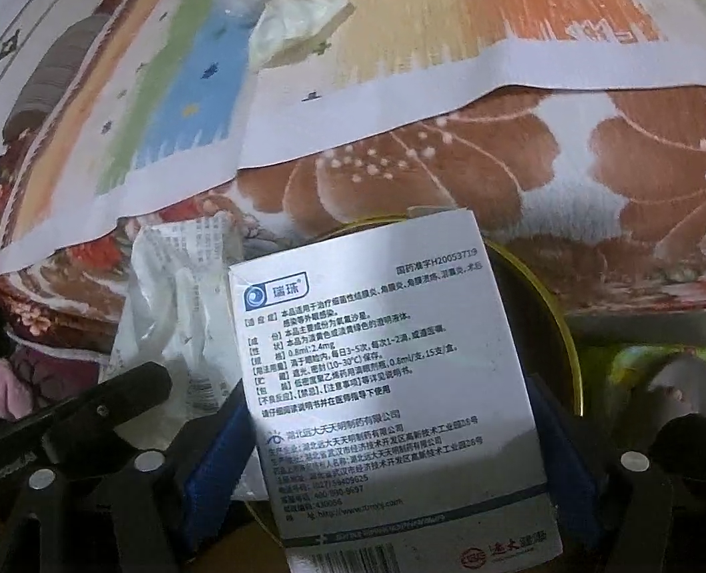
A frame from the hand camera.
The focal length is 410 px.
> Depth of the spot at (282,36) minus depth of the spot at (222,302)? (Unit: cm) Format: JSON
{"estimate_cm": 10.8}
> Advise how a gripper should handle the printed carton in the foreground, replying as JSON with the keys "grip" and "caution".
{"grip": "Hold it by its two opposite side edges with light, even pressure", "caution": "Avoid squeezing hard, as the thin cardboard could crush and damage what may be inside"}
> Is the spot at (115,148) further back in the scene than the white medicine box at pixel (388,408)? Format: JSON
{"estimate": true}
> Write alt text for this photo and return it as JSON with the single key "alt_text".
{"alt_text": "A white box with Chinese printing held between dark gripper fingers, in front of a brown floral fabric and a colourful striped cloth"}
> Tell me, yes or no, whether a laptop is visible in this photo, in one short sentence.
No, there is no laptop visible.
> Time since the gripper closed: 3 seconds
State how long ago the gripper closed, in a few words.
3 seconds ago
